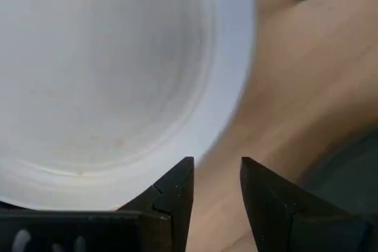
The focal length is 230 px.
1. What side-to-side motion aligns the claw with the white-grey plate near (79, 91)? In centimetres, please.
Just about 8.2 cm left.
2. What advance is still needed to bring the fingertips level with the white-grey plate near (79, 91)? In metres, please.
Approx. 0.038 m.
